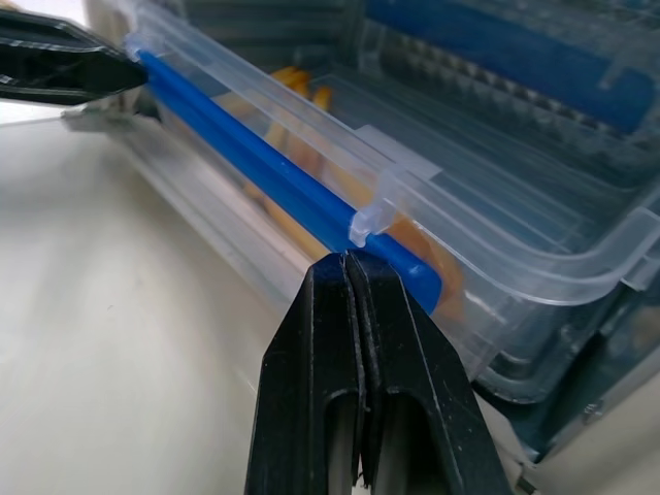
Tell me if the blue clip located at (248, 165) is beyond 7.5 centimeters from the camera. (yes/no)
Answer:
yes
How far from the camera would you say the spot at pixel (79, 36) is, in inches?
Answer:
Around 6 inches.
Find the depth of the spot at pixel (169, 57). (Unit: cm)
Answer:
It's roughly 16 centimeters from the lens.
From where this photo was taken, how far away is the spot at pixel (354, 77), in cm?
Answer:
That's 33 centimeters.
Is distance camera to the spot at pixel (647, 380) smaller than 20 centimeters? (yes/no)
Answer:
yes
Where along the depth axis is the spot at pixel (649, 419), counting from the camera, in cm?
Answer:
About 8 centimeters.
